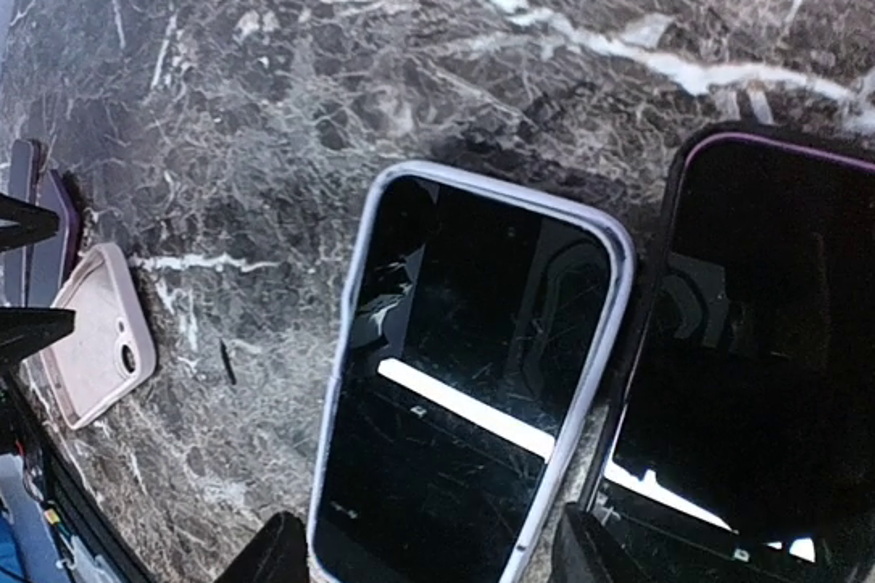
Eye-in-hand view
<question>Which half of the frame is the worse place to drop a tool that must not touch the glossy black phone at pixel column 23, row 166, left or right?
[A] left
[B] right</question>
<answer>[A]</answer>
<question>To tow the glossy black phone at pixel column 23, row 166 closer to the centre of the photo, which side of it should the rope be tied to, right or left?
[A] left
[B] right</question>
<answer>[B]</answer>
